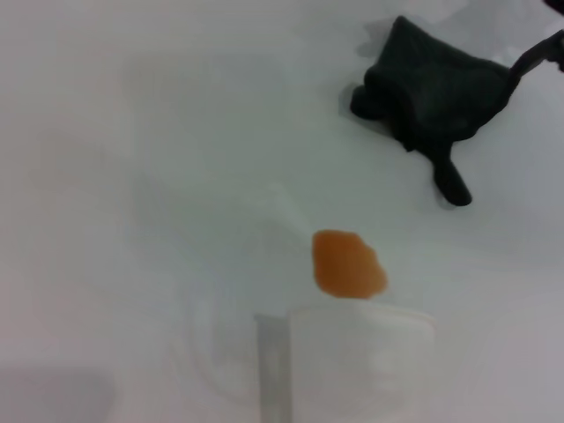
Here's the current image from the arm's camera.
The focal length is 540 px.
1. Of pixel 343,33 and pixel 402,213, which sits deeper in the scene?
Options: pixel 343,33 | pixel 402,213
pixel 343,33
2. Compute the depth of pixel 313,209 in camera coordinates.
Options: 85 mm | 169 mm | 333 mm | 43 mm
333 mm
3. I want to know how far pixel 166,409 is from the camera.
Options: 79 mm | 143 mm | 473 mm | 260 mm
260 mm
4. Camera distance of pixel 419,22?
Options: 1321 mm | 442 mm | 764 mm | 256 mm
442 mm
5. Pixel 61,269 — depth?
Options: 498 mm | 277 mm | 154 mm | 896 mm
277 mm
